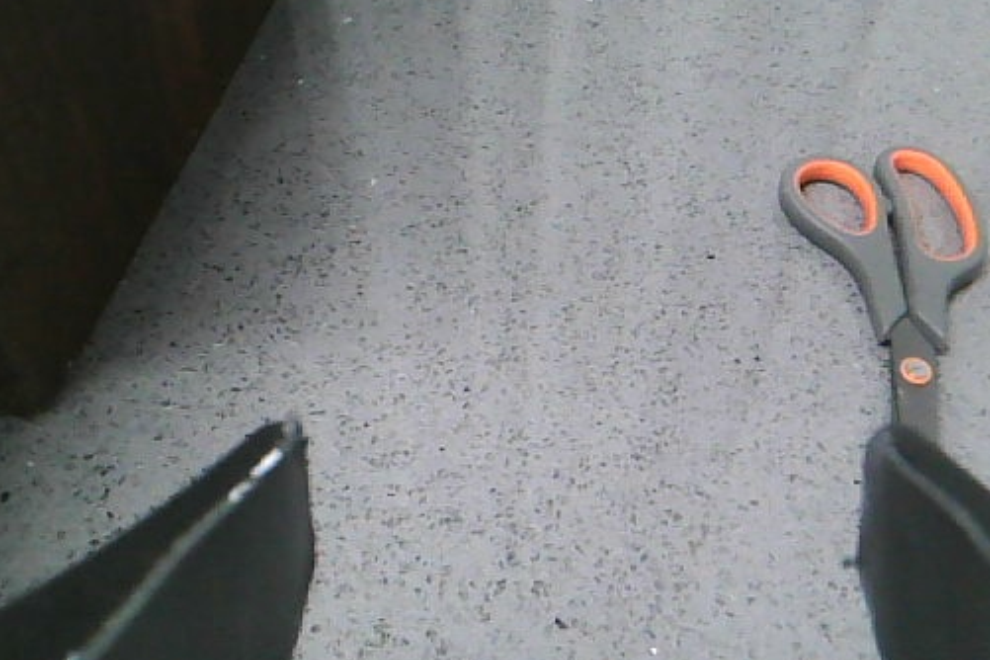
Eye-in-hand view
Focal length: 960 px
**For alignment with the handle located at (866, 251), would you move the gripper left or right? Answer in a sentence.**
Relative to the end effector, the handle located at (866, 251) falls on the right.

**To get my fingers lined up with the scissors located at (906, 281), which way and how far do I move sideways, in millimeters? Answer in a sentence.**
The side-to-side move that centers the gripper on the scissors located at (906, 281) is 116mm right.

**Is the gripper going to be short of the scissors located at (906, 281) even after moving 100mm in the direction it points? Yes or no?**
yes

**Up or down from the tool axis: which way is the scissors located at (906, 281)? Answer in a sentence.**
In the gripper frame, the vertical direction toward the scissors located at (906, 281) is down.

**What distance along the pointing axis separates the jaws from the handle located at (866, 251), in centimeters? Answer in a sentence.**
Looking down the gripper's axis, the fingertips are behind the handle located at (866, 251) by 23.8cm.

